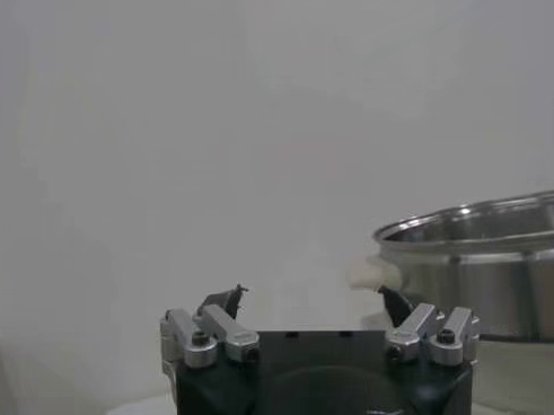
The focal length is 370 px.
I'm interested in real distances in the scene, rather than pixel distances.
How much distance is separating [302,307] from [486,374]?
0.349 meters

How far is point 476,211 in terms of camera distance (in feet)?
1.502

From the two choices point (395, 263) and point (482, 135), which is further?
point (482, 135)

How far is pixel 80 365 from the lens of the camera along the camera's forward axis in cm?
56.6

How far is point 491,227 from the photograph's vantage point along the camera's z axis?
0.455m

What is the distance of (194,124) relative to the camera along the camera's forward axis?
0.555 metres

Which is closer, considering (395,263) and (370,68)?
(395,263)

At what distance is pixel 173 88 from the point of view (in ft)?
1.796

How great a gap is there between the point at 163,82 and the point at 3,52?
0.212 meters

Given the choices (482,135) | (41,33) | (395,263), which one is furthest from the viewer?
(482,135)

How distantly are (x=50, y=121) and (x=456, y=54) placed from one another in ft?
2.087

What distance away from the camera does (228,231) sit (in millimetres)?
572

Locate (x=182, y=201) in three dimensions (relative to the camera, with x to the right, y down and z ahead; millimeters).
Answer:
(-141, -9, 561)

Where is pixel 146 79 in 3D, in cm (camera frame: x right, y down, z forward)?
(-18.7, -18.3, 54.3)

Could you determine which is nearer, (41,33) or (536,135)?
(41,33)

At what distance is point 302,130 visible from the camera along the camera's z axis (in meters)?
0.575

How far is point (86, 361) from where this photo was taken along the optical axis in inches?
22.28

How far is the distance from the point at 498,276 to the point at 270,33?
0.464 m

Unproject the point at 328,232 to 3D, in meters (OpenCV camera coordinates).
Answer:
(0.083, 0.041, 0.592)

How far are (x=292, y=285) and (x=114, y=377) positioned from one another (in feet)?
1.003

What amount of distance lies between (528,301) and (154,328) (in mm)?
501

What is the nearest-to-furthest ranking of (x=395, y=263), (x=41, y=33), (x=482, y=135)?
(x=395, y=263)
(x=41, y=33)
(x=482, y=135)

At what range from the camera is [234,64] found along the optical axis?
1.818 ft
